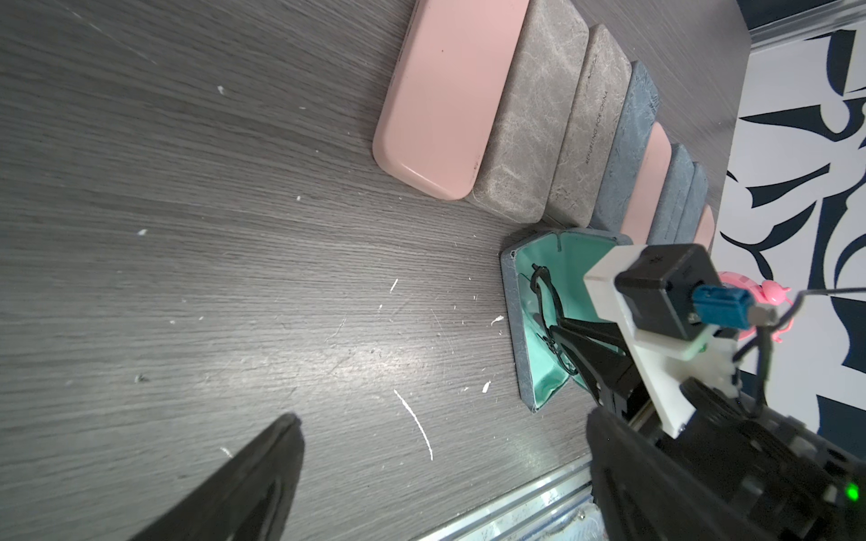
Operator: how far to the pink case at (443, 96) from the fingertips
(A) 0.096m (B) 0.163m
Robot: B
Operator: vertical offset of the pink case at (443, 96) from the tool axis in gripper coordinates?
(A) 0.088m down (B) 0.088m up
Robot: B
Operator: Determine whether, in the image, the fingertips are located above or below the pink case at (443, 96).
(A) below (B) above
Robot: A
